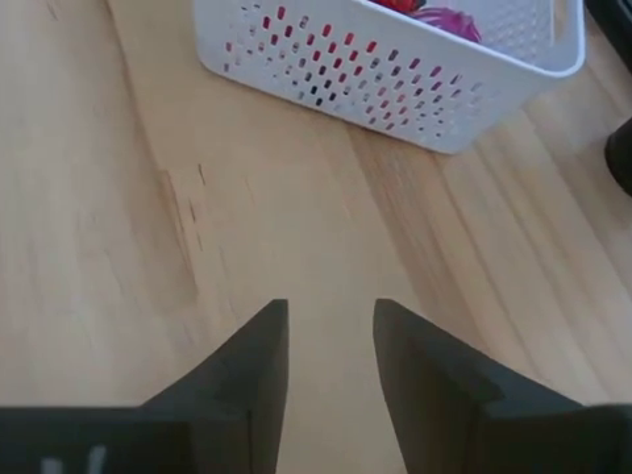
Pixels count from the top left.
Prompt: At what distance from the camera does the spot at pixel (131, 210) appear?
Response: ~8.0 inches.

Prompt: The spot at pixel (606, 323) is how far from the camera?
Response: ~10.3 inches.

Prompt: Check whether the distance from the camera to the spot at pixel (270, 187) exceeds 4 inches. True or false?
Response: True.

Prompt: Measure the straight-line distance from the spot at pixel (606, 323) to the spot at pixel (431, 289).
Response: ~4.6 inches.

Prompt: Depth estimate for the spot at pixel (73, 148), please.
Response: ~8.1 inches.

